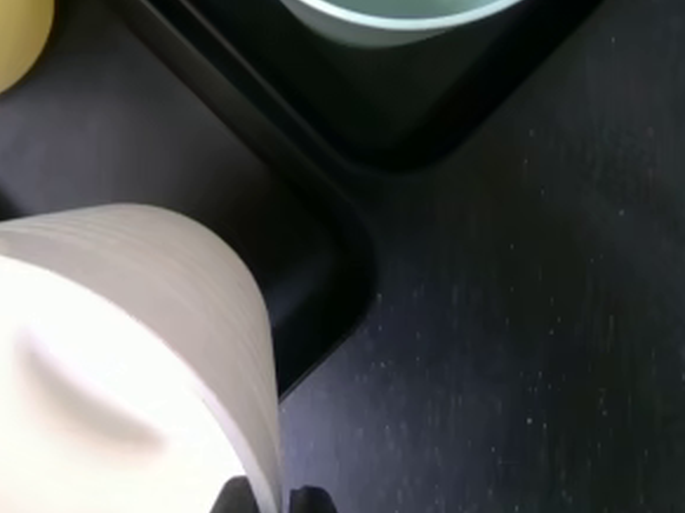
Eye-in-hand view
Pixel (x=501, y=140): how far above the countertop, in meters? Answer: 0.000 m.
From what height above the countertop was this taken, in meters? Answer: 0.218 m.
